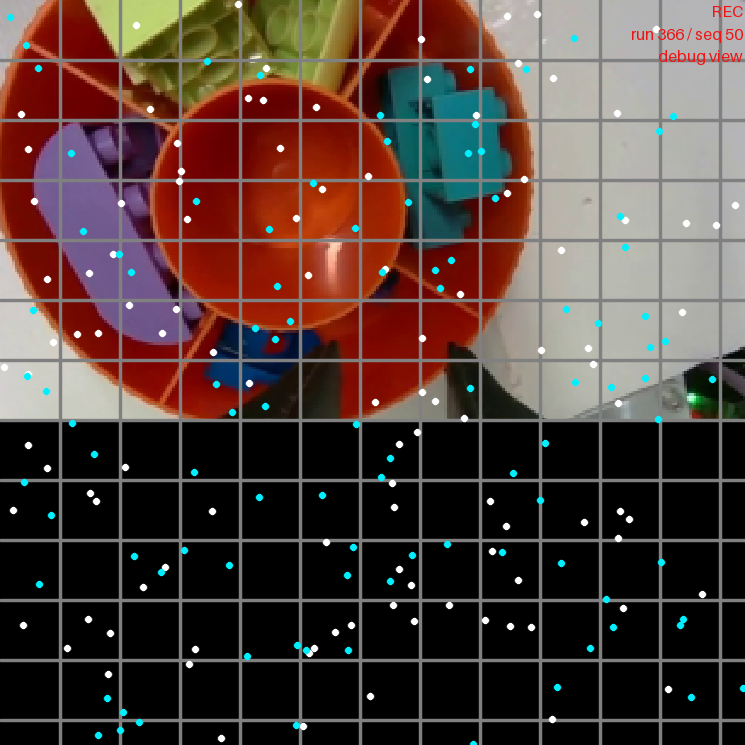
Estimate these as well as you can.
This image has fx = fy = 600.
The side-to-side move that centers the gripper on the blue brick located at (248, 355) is 5 centimeters to the left.
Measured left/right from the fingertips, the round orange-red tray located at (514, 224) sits 4 centimeters to the right.
